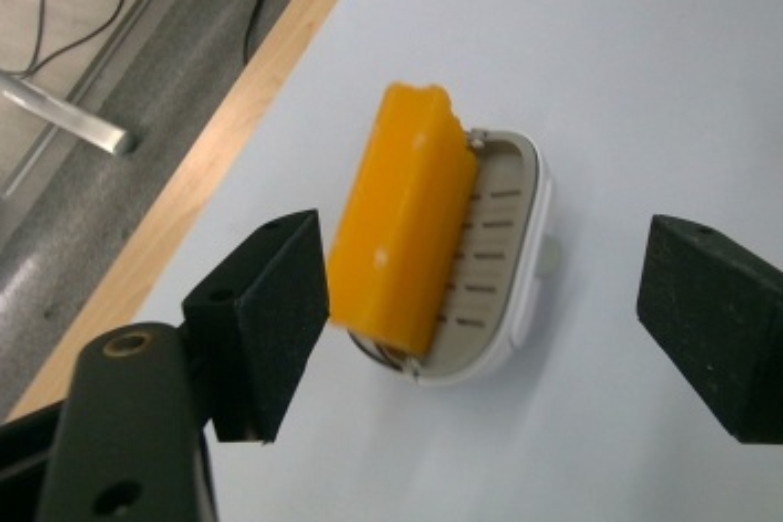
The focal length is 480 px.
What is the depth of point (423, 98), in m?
0.21
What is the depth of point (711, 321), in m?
0.09
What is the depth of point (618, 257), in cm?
26.1
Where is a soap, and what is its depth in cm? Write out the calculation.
Pixel: (390, 259)
Edge pixels: (369, 337), (439, 86)
Size in the image = sqrt((439 - 369)^2 + (337 - 86)^2) = 261 px
Physical size ≈ 11.4 cm
Depth = focal length * physical size / size in the image = 480 * 11.4 / 261 = 21.0 cm
